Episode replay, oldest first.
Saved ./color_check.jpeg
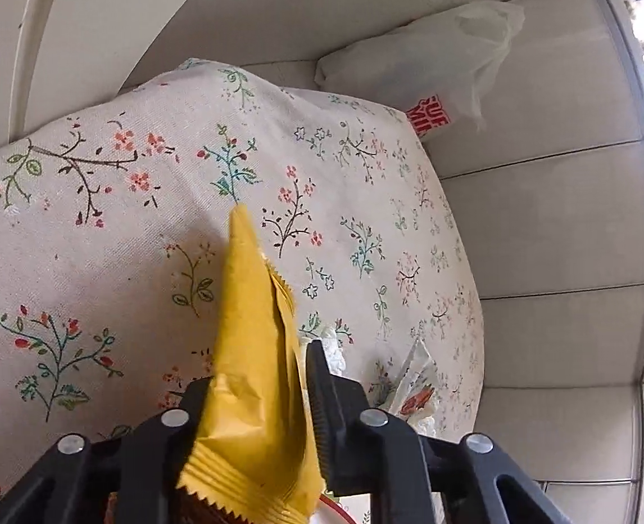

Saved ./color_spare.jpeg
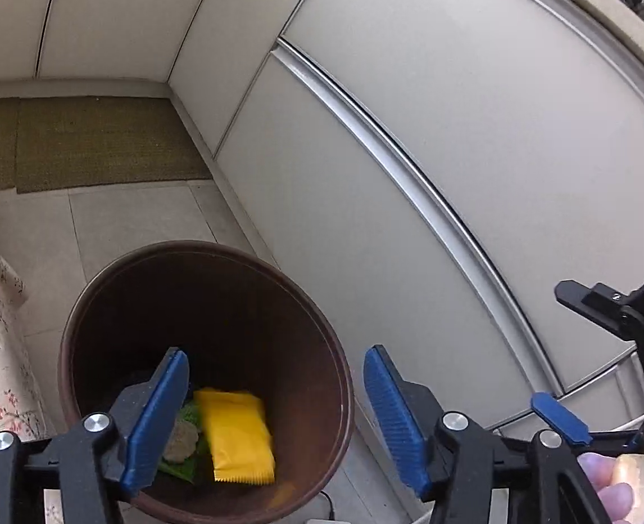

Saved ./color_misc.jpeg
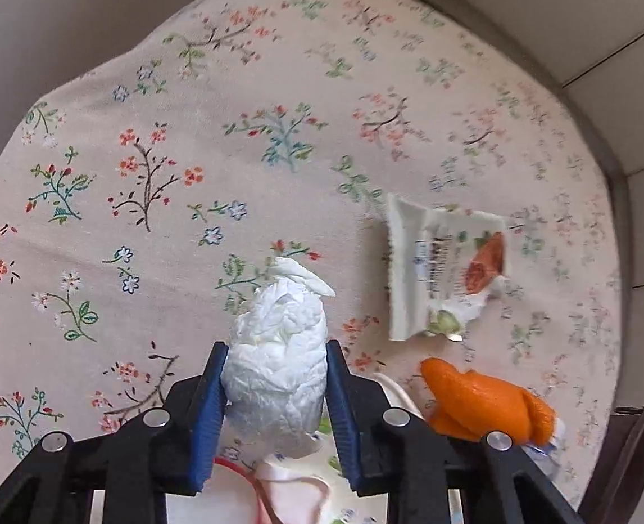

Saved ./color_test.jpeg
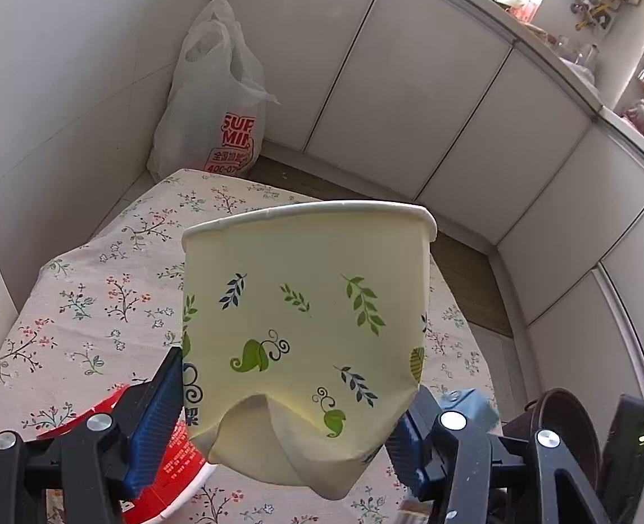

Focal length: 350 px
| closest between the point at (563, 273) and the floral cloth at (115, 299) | The floral cloth at (115, 299) |
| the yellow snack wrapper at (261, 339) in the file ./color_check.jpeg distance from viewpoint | 9.7 centimetres |
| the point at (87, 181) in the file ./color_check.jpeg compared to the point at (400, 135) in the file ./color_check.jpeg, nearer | The point at (87, 181) in the file ./color_check.jpeg |
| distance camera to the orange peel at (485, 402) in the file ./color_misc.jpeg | 16.3 centimetres |
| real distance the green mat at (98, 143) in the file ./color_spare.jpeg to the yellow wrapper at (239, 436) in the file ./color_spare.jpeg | 74.7 centimetres |
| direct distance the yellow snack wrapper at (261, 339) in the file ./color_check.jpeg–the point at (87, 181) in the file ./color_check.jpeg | 9.5 centimetres |
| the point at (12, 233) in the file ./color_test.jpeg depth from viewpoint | 33.8 centimetres |
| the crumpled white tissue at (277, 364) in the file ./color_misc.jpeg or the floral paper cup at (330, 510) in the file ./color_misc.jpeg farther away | The floral paper cup |
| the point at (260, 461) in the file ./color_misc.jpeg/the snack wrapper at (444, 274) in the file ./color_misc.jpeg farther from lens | The snack wrapper at (444, 274) in the file ./color_misc.jpeg |
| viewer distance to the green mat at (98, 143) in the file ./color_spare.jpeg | 67.8 centimetres |
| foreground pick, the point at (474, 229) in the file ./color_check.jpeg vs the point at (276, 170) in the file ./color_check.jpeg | The point at (276, 170) in the file ./color_check.jpeg |
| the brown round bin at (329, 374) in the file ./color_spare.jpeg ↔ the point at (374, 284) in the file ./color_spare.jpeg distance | 20.3 centimetres |
